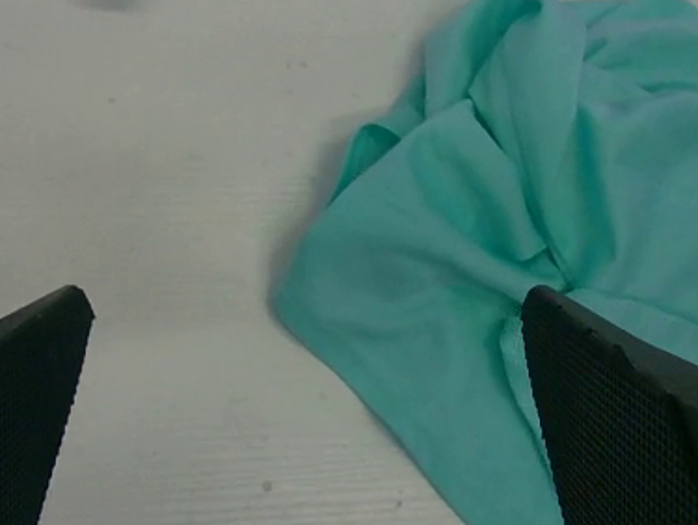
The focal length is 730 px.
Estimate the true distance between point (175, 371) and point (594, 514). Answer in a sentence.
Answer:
The real-world distance between point (175, 371) and point (594, 514) is approximately 244 mm.
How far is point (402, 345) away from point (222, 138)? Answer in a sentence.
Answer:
distance from point (402, 345) to point (222, 138) is roughly 130 mm
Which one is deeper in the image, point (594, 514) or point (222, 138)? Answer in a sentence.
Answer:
Comparing point (222, 138) with point (594, 514), the object at greater depth is point (222, 138).
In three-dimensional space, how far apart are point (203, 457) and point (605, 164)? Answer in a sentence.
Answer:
Measured point to point, point (203, 457) and point (605, 164) are 229 mm apart.
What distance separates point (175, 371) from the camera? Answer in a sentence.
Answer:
Along the camera's viewing axis, point (175, 371) is 328 mm out.
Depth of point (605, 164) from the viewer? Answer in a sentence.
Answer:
The range from the camera to point (605, 164) is 341 mm.
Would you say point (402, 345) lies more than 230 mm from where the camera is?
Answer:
Yes.
